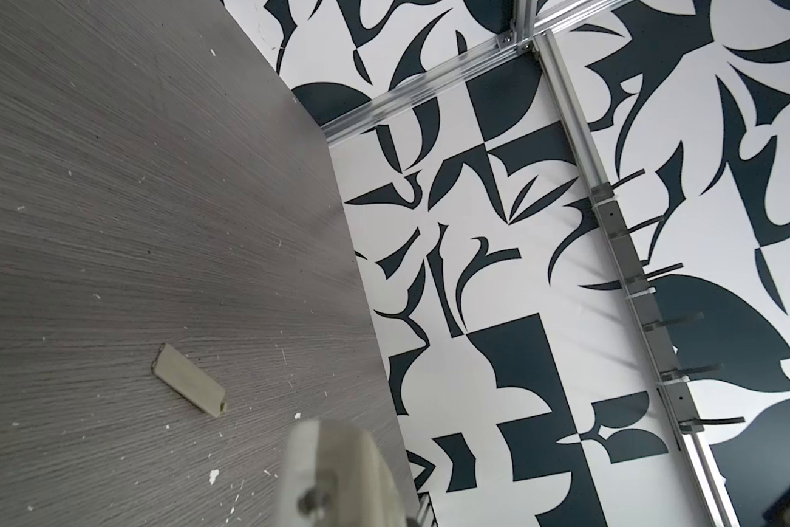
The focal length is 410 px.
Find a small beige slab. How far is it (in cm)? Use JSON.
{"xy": [184, 377], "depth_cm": 27.2}
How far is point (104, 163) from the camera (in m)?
0.26
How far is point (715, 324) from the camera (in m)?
0.65
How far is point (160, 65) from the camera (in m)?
0.36
